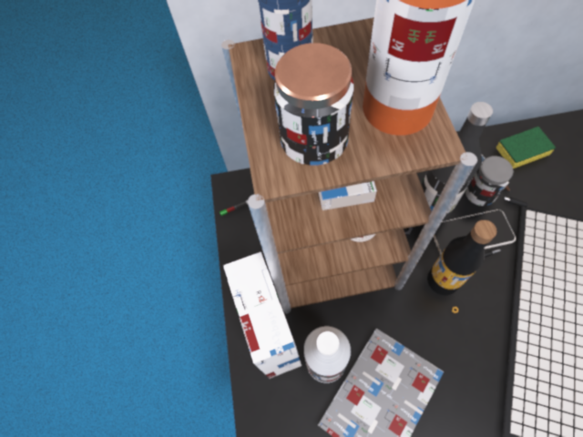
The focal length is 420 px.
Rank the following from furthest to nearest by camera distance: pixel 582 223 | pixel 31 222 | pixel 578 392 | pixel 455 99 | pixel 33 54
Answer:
pixel 33 54, pixel 31 222, pixel 455 99, pixel 582 223, pixel 578 392

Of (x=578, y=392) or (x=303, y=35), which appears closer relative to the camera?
(x=303, y=35)

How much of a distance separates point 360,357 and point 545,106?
3.774 ft

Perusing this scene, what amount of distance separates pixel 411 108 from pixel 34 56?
244.1 cm

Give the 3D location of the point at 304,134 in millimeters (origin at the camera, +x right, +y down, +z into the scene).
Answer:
(12, -76, 384)

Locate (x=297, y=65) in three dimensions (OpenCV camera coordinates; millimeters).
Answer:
(5, -131, 362)

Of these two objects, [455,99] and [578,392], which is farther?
[455,99]

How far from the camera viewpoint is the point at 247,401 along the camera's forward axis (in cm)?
73.4

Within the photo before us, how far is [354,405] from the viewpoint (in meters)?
0.709

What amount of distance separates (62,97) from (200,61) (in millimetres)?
1425

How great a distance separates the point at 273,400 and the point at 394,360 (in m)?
0.221

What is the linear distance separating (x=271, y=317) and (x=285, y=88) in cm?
34.9

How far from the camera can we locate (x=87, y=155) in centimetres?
190.8

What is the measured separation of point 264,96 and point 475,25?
81.9cm

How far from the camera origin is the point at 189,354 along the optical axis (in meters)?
1.492

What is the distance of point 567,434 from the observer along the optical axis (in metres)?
0.669

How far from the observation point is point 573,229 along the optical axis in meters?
0.820

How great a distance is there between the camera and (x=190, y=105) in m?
2.003

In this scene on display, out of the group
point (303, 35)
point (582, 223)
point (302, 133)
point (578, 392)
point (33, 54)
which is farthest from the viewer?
point (33, 54)

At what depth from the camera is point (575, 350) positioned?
72.6 centimetres

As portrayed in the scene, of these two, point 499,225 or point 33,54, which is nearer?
point 499,225

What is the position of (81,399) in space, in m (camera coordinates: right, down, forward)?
(-0.719, 0.619, 1.447)

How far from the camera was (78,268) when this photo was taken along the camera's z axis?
166.5 cm
